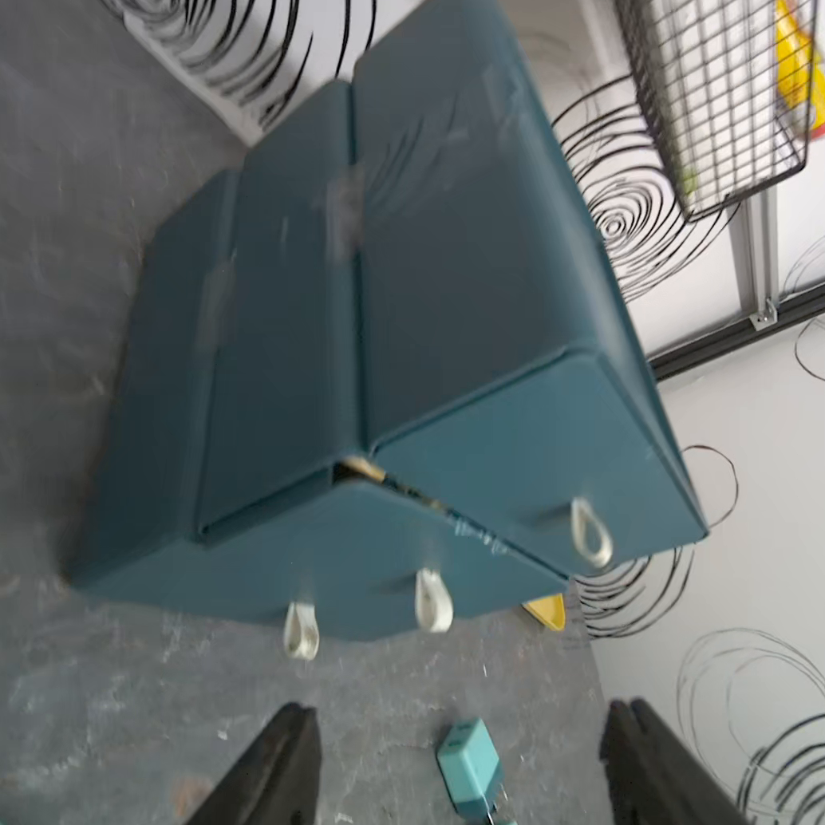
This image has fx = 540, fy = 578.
(1) vertical offset of the small teal cube-shaped plug at column 469, row 758 from the tool axis in the gripper's own frame? Tell me briefly.
Solution: Moving 27.3 centimeters down aligns it.
(2) What side-to-side motion aligns the claw with the small teal cube-shaped plug at column 469, row 758? Tell me briefly.
Solution: My estimate is 0.6 centimeters right.
(3) Would the hand remain short of the small teal cube-shaped plug at column 469, row 758 following a 39 centimeters forward move along its axis?
Solution: no
